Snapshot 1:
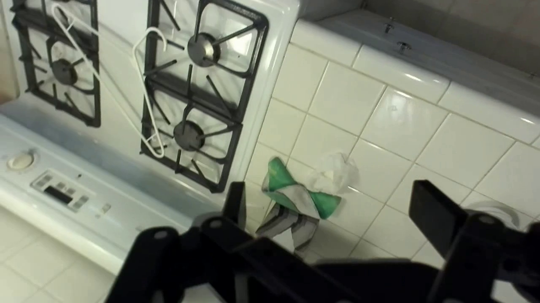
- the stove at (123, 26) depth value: 0.676 m
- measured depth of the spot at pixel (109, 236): 0.683 m
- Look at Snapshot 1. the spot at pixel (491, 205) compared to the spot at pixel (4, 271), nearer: the spot at pixel (491, 205)
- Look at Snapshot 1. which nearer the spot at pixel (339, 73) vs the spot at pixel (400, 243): the spot at pixel (339, 73)
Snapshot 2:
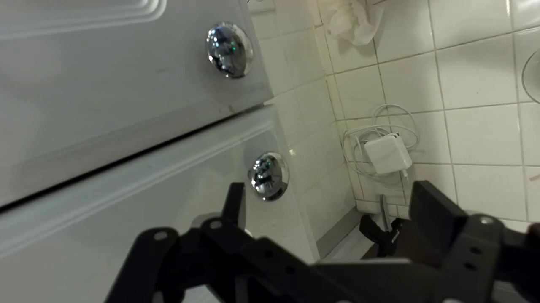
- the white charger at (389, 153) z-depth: 0.661 m
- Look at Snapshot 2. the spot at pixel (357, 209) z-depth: 0.829 m
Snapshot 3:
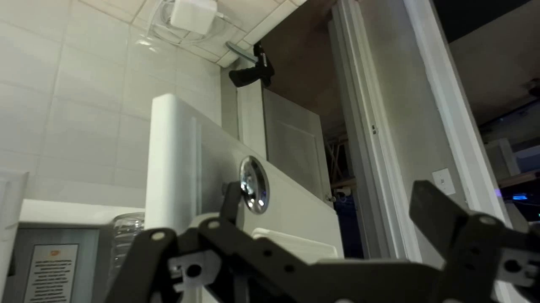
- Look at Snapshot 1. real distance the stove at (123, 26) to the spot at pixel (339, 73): 0.481 m
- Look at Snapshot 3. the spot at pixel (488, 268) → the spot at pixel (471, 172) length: 1.357 m
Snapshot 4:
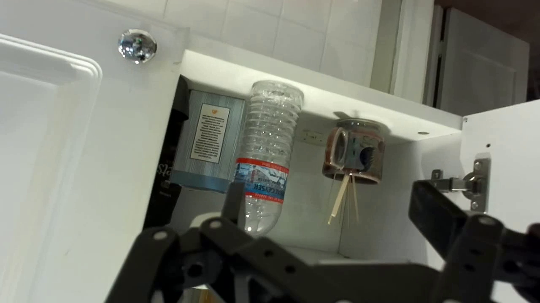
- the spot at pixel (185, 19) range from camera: 0.601 m
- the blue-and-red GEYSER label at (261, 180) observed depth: 0.325 m
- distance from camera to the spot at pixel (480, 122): 0.388 m
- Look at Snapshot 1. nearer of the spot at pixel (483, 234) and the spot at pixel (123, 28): the spot at pixel (483, 234)
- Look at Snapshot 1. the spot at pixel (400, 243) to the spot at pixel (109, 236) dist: 0.630 m
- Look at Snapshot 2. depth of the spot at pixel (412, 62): 0.582 m
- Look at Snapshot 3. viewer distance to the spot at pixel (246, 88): 0.865 m
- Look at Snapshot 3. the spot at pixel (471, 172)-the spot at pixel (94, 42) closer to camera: the spot at pixel (94, 42)
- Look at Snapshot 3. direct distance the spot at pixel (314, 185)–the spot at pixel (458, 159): 1.466 m
